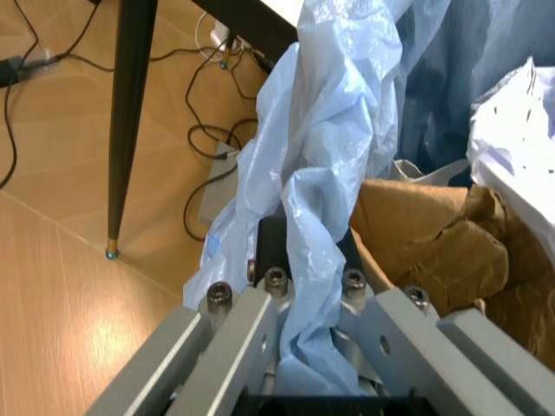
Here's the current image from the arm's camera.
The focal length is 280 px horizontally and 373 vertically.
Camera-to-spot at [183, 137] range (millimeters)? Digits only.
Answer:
1028
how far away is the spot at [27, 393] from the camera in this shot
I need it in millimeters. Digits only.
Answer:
642
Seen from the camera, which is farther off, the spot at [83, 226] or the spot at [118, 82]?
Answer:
spot at [83, 226]
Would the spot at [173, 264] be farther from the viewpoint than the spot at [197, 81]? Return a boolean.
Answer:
false
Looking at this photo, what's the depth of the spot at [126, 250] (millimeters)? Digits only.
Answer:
825
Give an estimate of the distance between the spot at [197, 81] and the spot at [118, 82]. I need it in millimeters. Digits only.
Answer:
765
